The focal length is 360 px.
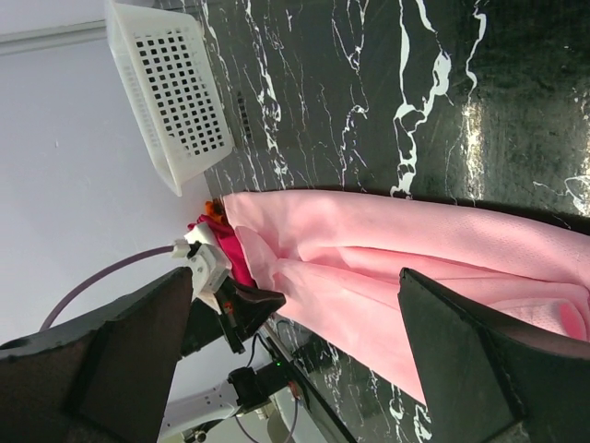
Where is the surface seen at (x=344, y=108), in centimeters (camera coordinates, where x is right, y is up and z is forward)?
(3.4, 8.6, 26.6)

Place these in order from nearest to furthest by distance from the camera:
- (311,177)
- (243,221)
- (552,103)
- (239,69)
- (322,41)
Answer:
1. (552,103)
2. (322,41)
3. (311,177)
4. (239,69)
5. (243,221)

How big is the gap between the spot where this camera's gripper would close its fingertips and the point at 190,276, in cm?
4.2

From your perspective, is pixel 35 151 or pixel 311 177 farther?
pixel 35 151

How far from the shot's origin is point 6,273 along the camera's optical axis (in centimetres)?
78.3

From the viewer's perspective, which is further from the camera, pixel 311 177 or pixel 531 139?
pixel 311 177

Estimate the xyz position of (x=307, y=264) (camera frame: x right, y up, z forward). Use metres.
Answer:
(0.010, -0.043, 0.396)

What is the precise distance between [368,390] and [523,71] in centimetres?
38.9

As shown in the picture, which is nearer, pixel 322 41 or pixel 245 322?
pixel 322 41

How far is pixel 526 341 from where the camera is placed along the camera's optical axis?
7.0 cm

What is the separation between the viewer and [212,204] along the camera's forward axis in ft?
2.95

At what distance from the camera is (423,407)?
32.4 cm

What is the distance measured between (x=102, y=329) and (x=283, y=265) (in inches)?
15.25

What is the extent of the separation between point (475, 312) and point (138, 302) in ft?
0.30

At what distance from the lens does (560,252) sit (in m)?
0.15

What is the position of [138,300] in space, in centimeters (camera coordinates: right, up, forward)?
(-4.6, -2.1, 10.3)

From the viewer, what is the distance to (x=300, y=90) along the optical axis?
31.4 centimetres

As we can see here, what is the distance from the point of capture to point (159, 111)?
46.7 centimetres

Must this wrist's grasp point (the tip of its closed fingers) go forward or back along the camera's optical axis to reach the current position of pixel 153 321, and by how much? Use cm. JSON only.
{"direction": "back", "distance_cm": 4.2}

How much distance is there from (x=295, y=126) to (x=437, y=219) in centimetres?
18.7

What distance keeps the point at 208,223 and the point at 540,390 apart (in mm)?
787

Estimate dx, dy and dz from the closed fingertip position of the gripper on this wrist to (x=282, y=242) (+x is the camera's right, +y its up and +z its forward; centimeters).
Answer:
(-1.9, -0.2, 31.5)

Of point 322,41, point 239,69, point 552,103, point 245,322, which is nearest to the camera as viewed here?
point 552,103

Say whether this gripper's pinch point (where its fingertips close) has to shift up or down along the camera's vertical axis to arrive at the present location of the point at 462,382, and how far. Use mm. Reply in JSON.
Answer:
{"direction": "down", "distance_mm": 21}

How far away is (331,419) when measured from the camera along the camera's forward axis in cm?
64.8

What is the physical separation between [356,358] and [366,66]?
0.30 m

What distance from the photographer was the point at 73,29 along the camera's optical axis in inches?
27.59
